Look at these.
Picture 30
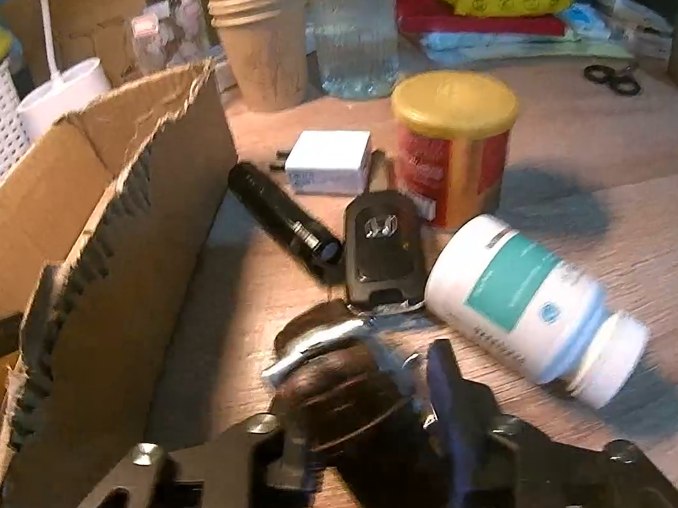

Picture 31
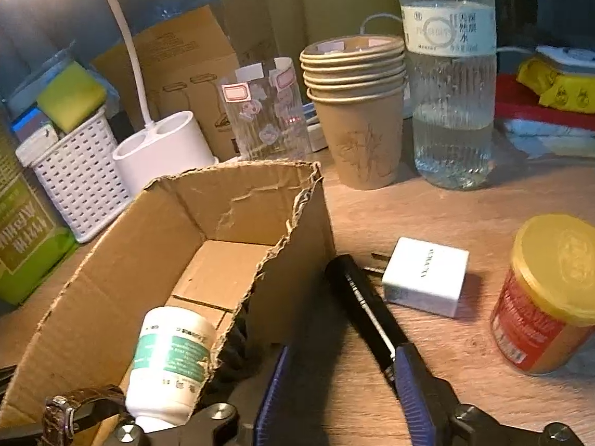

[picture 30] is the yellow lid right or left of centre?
Right.
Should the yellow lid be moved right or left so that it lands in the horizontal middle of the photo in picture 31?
Left.
